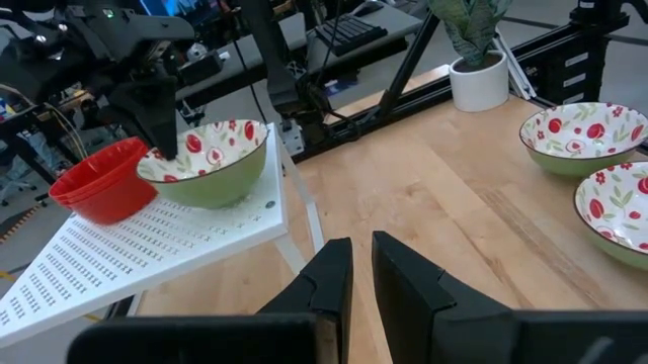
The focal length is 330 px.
If an object at the centre and the top bowl at (x=206, y=180) were listed from left to right, would the top bowl at (x=206, y=180) be listed after or before the centre object?
before
Say the speckled bowl at (x=611, y=196) is blown leftward. Does it drift toward the middle or the edge of the image?
the middle
Suppose the photo fades out column by column, beginning on the right. Is the speckled bowl at (x=611, y=196) gone before the middle of the picture?
yes
